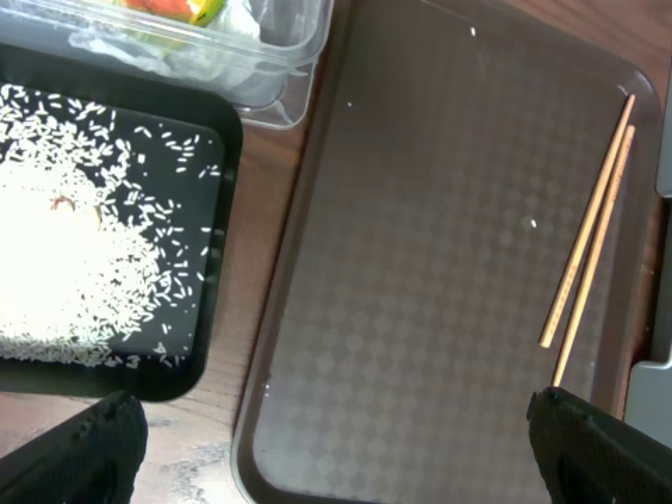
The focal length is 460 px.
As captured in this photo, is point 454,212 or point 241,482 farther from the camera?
point 454,212

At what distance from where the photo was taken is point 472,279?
361 millimetres

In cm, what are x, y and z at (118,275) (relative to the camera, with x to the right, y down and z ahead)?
(-14.2, 1.5, 29.5)

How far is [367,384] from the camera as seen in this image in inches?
13.16

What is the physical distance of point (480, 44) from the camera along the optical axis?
373 millimetres

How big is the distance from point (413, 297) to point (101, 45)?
0.262 metres

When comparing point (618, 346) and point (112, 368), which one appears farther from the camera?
point (618, 346)

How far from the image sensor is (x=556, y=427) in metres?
0.084

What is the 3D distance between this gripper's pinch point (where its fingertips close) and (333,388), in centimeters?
24.1

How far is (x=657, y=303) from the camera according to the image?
402mm

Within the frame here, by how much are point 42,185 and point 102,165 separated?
0.038m

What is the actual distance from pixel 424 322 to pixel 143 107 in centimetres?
25.1

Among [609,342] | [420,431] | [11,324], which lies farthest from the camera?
[609,342]

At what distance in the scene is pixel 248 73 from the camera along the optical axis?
26.9 centimetres

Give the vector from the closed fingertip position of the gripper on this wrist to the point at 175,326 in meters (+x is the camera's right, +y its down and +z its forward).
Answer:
(-0.106, 0.016, 0.207)

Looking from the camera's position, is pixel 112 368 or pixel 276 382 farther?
pixel 276 382

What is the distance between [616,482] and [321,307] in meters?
0.267

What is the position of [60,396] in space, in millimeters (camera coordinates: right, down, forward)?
(-174, 92, 284)

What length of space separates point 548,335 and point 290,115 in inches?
10.67

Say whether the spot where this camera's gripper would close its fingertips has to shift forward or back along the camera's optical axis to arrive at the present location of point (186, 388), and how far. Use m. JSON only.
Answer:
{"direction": "forward", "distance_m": 0.185}

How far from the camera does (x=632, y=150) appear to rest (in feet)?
1.333

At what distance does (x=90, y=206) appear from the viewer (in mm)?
293

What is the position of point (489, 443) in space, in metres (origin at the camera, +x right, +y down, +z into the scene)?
(0.121, 0.151, 0.357)

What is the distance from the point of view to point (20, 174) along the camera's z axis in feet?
0.929

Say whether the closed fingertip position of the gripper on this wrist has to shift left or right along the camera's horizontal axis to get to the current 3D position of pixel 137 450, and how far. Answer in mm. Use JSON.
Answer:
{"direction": "left", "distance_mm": 42}

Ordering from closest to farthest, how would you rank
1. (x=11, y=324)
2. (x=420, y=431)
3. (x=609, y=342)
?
(x=11, y=324) < (x=420, y=431) < (x=609, y=342)

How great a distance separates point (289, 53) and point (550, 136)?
26.1 centimetres
